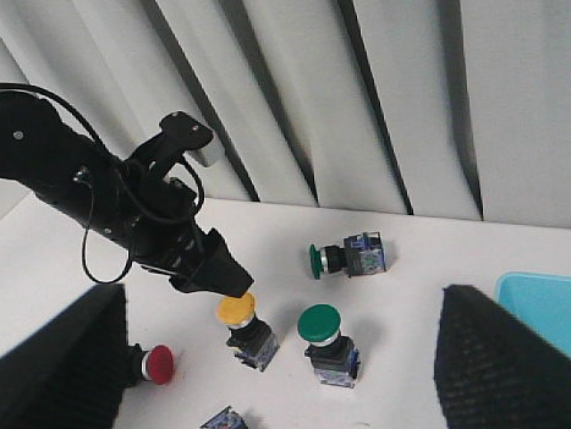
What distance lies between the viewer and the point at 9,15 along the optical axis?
28.19 inches

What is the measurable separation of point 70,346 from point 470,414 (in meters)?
0.064

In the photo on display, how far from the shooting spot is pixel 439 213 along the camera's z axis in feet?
2.196

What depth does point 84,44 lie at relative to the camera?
0.738 metres

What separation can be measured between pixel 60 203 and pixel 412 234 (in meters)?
0.391

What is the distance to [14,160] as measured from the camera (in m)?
0.370

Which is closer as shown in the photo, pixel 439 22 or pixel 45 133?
pixel 45 133

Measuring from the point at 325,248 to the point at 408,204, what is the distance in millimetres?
123

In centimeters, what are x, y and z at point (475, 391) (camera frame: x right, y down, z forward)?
(3.0, 2.8, 9.8)

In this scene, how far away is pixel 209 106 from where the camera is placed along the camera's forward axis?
727mm

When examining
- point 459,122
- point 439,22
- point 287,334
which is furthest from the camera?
point 287,334

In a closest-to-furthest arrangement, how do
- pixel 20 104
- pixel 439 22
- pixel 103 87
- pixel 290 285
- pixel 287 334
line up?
pixel 20 104, pixel 439 22, pixel 287 334, pixel 290 285, pixel 103 87

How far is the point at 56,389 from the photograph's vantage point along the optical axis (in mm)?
82

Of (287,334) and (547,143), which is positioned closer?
(547,143)

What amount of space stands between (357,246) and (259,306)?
0.416 ft

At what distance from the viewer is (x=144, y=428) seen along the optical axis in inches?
23.40

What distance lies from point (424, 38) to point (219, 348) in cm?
36.8

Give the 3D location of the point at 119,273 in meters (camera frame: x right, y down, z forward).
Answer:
(-0.214, 0.075, 0.781)

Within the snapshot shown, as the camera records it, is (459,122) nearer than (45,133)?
No

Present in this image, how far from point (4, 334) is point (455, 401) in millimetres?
767

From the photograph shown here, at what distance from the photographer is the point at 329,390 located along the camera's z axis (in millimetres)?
558

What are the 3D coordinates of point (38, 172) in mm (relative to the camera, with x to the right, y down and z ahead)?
(-157, -27, 383)

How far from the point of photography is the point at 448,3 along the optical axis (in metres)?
0.505
